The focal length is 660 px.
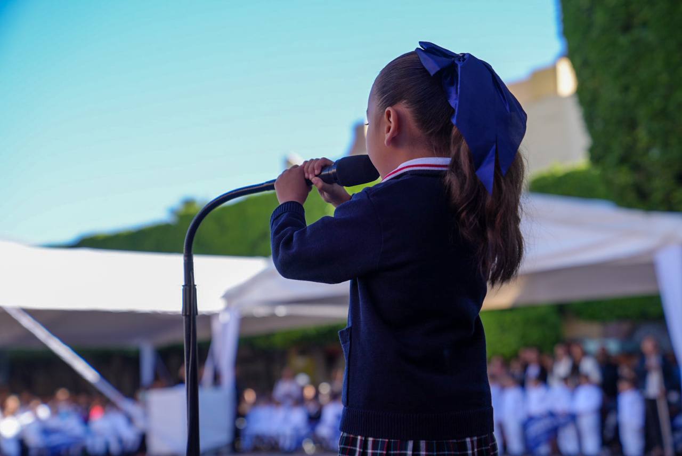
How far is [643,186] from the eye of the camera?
736 cm

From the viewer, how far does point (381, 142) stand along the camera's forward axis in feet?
4.13

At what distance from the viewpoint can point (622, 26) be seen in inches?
294

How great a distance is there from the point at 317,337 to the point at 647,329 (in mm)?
7135

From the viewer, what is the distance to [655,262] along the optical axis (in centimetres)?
558

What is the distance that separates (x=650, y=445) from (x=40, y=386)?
658 inches

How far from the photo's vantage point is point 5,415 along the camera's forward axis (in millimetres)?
8664

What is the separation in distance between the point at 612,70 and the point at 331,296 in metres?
4.08

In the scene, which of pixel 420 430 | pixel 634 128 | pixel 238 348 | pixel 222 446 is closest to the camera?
pixel 420 430

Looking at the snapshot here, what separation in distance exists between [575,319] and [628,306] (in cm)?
122

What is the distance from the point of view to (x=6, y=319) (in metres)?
7.66

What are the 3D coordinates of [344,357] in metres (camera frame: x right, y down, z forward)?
(0.01, 0.23, 1.20)

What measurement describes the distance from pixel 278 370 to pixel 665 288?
507 inches

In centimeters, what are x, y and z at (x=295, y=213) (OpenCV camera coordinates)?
(-9, -3, 125)

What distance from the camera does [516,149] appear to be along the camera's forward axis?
1.21 meters

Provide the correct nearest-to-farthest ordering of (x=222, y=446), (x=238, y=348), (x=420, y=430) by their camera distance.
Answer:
1. (x=420, y=430)
2. (x=222, y=446)
3. (x=238, y=348)

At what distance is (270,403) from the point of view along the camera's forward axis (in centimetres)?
1037

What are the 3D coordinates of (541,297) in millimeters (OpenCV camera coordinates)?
(2238, 779, 7383)

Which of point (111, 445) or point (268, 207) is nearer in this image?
point (111, 445)

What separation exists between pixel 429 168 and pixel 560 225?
492 centimetres

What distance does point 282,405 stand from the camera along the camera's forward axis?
33.2ft

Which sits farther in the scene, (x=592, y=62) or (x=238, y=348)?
(x=238, y=348)

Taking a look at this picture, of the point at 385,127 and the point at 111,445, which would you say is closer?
the point at 385,127
